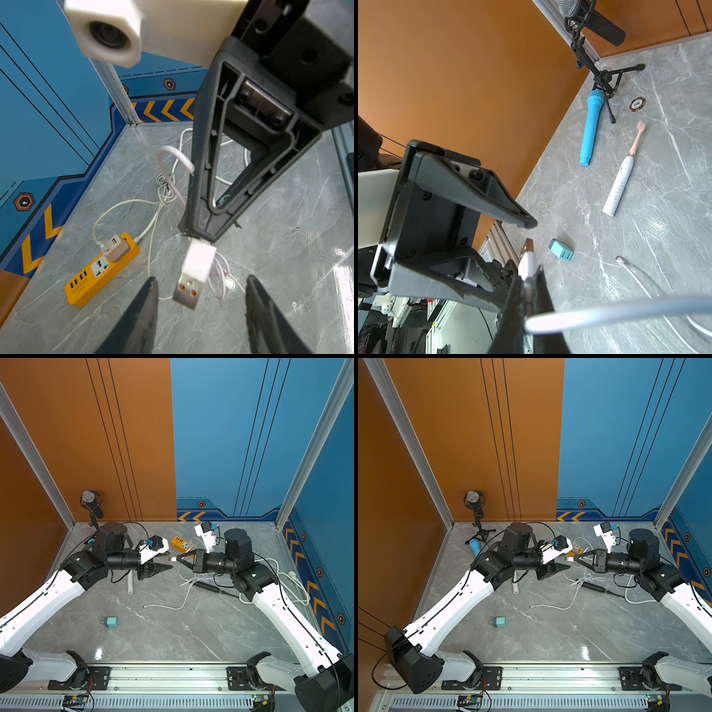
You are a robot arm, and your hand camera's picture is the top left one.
- What advance is still needed to bring the fingertips level with the pinkish adapter at (114, 246)?
[A] 23 centimetres
[B] 52 centimetres
- [A] 23 centimetres
- Is the pinkish adapter at (114, 246) sitting left or right of the fingertips?
[A] right
[B] left
- [B] left
- How distant is the USB plug at (197, 260) from the gripper fingertips? Roughly is fine.
- 1 centimetre.
